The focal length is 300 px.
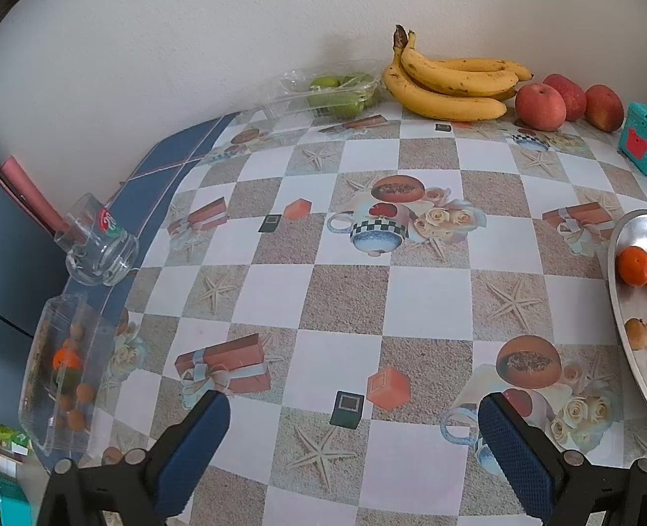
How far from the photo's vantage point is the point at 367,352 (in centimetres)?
20.7

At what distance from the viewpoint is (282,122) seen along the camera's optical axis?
0.455 meters

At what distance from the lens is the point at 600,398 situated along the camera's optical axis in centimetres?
13.0

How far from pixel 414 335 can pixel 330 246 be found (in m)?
0.112

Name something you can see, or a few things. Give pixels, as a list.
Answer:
- clear fruit tray [65, 371]
- clear pack [341, 92]
- clear glass mug [97, 249]
- round metal plate [646, 312]

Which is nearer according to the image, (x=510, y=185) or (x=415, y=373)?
(x=415, y=373)

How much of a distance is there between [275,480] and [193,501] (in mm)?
83

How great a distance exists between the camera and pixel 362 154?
0.337 meters

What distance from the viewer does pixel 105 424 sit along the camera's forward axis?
23.2cm

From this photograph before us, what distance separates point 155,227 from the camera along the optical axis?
0.390 meters

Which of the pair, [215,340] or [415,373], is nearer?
[415,373]

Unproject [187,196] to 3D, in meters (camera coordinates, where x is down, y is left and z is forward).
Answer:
(-0.098, 0.194, 0.391)

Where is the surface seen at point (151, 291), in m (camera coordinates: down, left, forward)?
(0.027, 0.203, 0.313)

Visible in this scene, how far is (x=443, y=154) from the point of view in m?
0.303

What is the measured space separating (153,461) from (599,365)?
268mm

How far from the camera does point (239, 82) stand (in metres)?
0.501

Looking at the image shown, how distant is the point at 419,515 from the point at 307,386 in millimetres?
122

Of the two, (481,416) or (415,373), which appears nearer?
(481,416)
